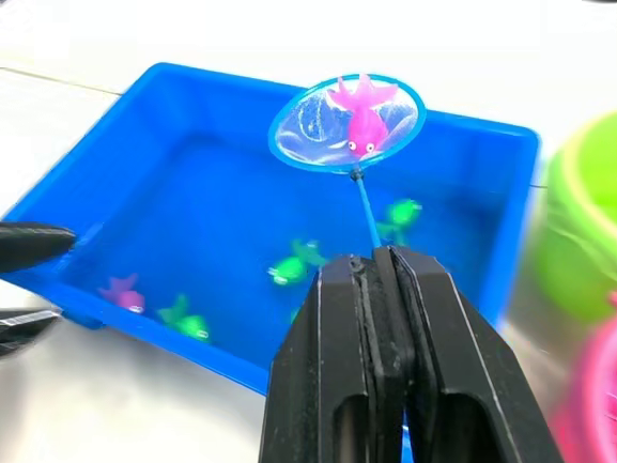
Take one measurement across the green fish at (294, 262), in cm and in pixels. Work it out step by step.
Physical span ≈ 3.7 cm
Opposite edges: (273, 278), (317, 246)
Apparent span = √((317 − 273)² + (278 − 246)²) = 54 px
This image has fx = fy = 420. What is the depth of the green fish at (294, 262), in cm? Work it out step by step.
Distance from the camera = focal length × physical span / apparent span = 420 × 3.7 / 54 = 28.8 cm
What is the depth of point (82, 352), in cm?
27.8
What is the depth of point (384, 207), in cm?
29.7
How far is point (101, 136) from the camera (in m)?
0.282
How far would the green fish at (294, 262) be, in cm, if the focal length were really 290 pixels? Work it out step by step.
Distance from the camera = focal length × physical span / apparent span = 290 × 3.7 / 54 = 19.9 cm
